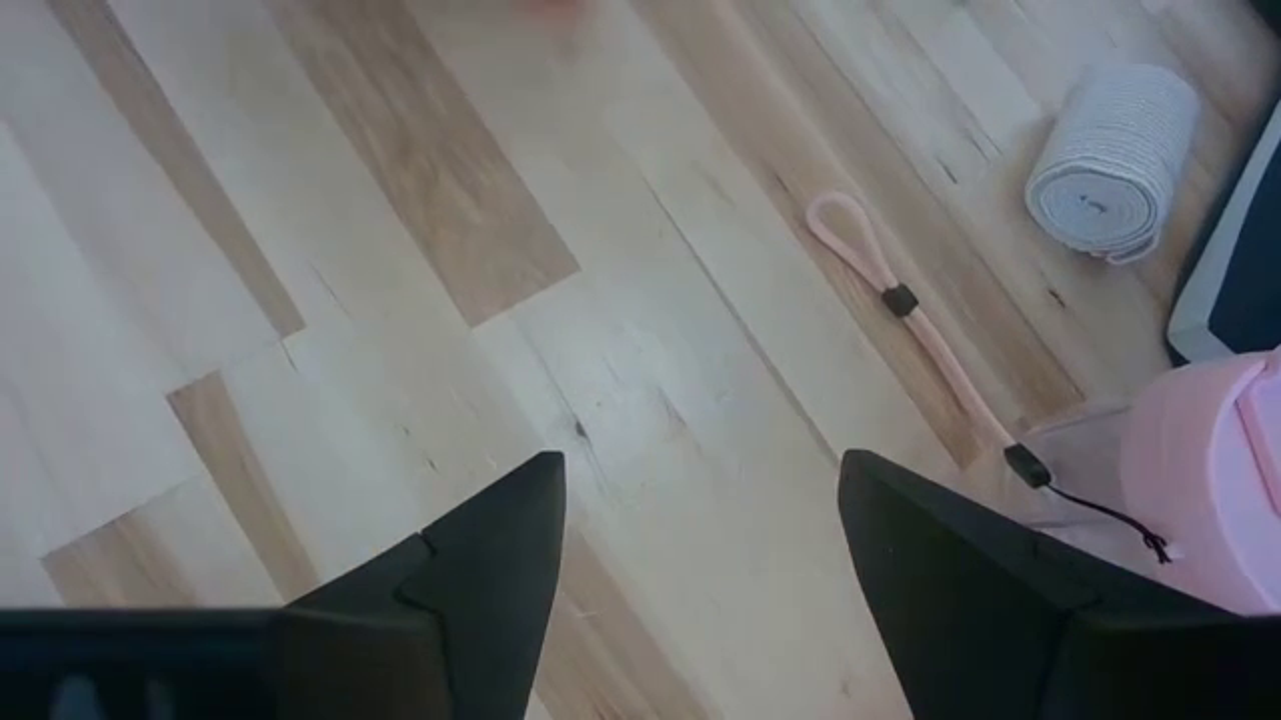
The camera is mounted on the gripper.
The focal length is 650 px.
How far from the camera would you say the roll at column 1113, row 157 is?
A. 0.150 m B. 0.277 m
B
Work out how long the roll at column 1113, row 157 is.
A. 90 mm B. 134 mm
A
